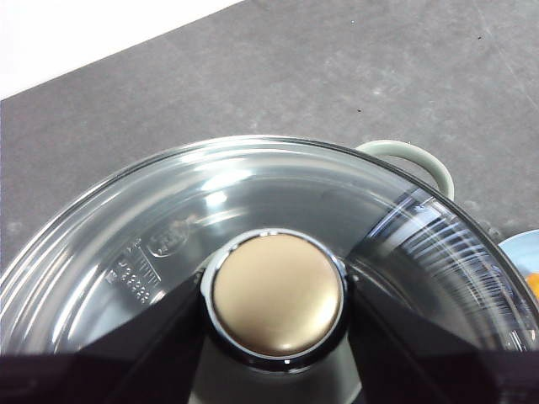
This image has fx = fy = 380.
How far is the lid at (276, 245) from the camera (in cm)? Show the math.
True size ~ 18.4 cm
Edges: (27, 245), (493, 245)
Size in pixels = 493 - 27 = 466 px
Distance = focal length * true size / size in pixels = 380 * 18.4 / 466 = 15.0 cm
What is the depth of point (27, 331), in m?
0.139
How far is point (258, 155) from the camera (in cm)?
17.7
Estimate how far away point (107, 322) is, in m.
0.156
